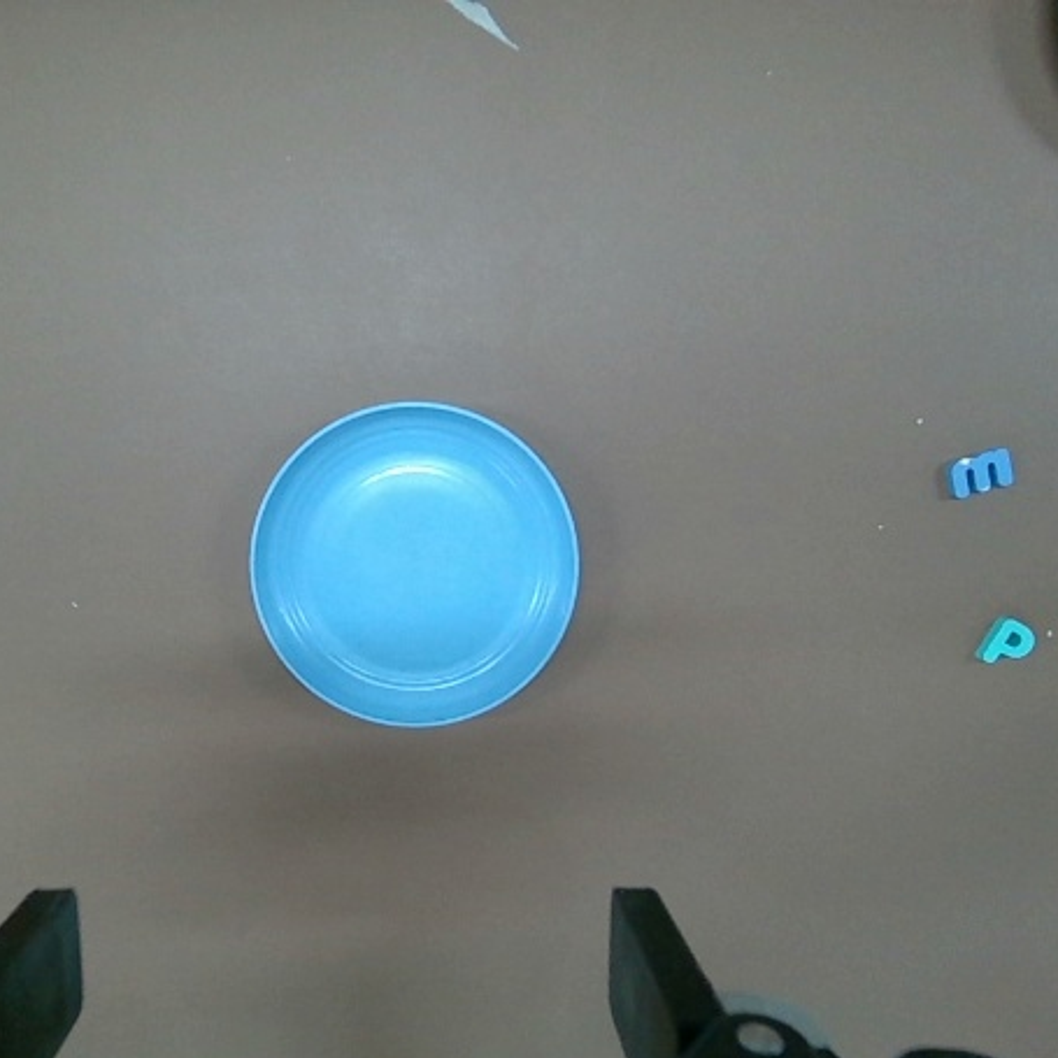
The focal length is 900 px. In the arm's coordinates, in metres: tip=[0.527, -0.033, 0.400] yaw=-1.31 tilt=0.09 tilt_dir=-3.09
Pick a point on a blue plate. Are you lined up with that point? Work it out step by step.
Blue plate: pixel (415, 540)
Where the gripper would land: (399, 557)
Error right in the image ≈ 0.010 m
Error up in the image ≈ 0.011 m
Image right, in the arm's axes = (cos(yaw), sin(yaw)) = (cos(-1.31), sin(-1.31)) = (0.258, -0.966)
Image up, in the arm's axes = (-sin(yaw), cos(yaw)) = (0.966, 0.258)
Move = error right × image right + error up × image up = 0.010 × (0.258, -0.966) + 0.011 × (0.966, 0.258) = (0.013, -0.007) m
Goal = tip + move = (0.527, -0.033) + (0.013, -0.007) = (0.540, -0.040) m
Length of the move = √(0.013² + (-0.007)²) = 0.015 m
Lined up (within 0.02 m)? 0.015 < 0.02, so yes
